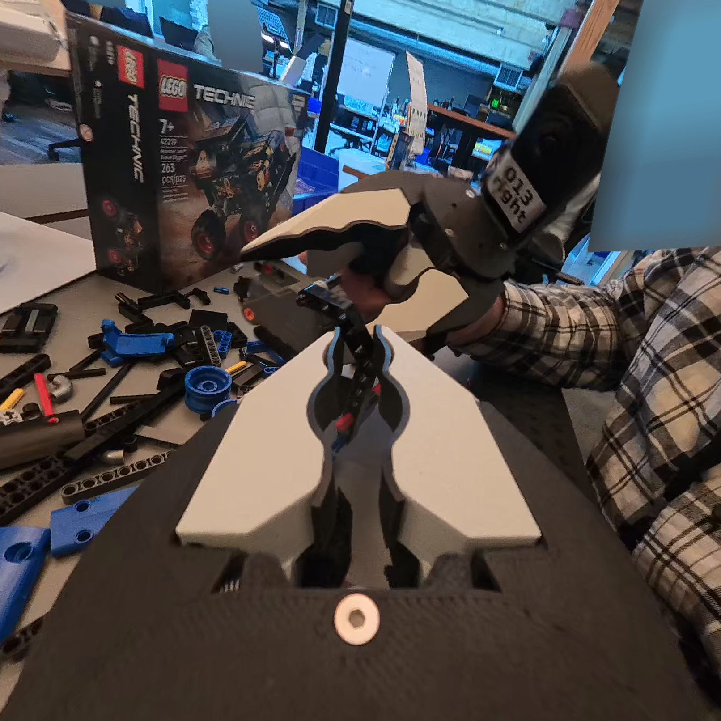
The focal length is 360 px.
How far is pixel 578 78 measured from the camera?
0.523 ft

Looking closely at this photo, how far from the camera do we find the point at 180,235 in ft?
1.111

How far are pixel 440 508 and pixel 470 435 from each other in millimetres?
22

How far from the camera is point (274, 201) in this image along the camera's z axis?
480 millimetres

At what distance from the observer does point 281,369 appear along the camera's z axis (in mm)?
107

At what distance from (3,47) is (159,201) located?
0.420 ft

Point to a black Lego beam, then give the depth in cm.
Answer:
(358,358), 15.0 cm

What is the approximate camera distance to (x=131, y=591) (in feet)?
0.180

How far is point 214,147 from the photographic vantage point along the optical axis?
33.6 cm

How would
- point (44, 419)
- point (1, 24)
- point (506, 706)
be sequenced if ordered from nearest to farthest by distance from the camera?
point (506, 706), point (44, 419), point (1, 24)

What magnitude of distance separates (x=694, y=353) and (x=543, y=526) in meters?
0.277

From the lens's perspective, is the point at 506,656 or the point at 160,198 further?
the point at 160,198

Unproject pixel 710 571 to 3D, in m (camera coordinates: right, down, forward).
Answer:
(0.183, 0.110, 0.186)

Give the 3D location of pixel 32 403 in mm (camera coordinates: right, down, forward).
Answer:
(-195, 25, 212)

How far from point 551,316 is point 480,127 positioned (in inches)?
105.04

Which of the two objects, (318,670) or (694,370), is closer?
(318,670)

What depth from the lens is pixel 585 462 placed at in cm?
32.8

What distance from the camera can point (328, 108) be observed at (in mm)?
1486
